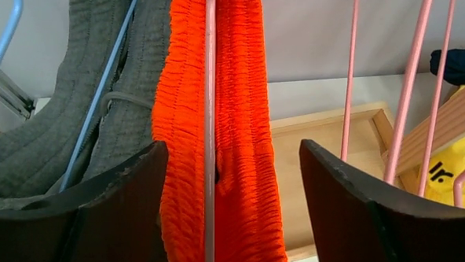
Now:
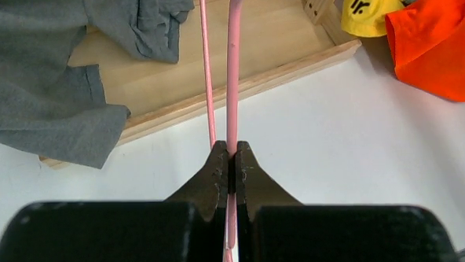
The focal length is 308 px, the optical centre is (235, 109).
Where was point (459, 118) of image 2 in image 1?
out of view
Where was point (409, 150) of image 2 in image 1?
out of view
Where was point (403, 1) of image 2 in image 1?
out of view
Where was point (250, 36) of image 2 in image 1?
hidden
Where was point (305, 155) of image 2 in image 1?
out of view
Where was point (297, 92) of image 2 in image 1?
hidden
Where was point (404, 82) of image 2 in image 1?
out of view
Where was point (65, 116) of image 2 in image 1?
out of view
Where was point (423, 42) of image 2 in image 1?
out of view
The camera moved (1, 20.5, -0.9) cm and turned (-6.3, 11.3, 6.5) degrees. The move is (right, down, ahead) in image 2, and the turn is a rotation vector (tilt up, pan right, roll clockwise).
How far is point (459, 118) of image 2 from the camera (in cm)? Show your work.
In image 1: out of view, so can't triangulate
Depth: about 61.3 cm
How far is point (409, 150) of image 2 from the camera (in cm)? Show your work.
In image 1: out of view, so can't triangulate
Depth: about 56.1 cm
